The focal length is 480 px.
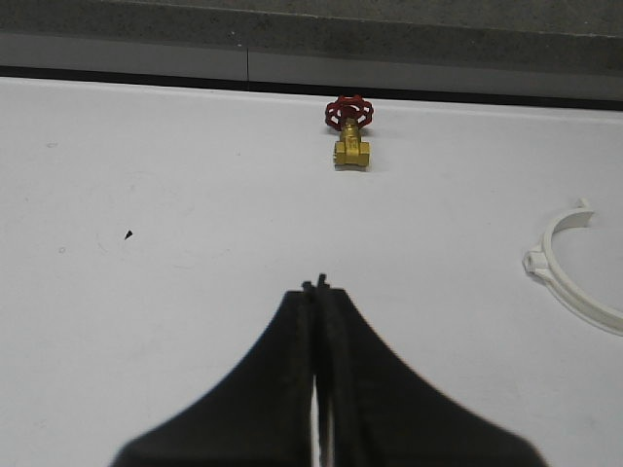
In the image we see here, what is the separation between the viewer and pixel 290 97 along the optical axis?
22.56 inches

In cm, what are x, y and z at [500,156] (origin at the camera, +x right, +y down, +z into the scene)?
(20.5, -6.1, 52.2)

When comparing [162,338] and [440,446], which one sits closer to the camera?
[440,446]

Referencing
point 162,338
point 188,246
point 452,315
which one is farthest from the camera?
point 188,246

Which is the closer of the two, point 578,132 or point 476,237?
point 476,237

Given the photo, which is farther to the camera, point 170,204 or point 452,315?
point 170,204

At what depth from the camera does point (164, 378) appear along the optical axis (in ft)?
1.067

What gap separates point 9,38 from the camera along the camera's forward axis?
52.7 cm

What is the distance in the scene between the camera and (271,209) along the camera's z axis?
17.48 inches

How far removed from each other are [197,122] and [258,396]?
486mm

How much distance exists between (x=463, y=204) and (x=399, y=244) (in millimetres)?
89

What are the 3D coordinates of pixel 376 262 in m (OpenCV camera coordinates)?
(0.055, 0.043, 0.409)

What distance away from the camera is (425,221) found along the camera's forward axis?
0.446 m

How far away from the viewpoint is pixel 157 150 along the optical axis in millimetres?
489

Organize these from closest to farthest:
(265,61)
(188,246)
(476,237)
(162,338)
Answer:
(162,338), (188,246), (476,237), (265,61)

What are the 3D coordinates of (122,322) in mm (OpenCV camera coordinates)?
(-139, 81, 352)

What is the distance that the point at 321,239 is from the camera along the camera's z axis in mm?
422

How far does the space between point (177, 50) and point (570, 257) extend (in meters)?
0.455

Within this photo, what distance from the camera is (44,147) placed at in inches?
18.86

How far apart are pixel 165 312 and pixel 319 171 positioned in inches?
8.17

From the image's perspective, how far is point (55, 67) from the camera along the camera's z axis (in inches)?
22.05

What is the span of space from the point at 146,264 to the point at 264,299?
0.102 metres

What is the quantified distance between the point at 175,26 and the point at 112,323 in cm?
32.3
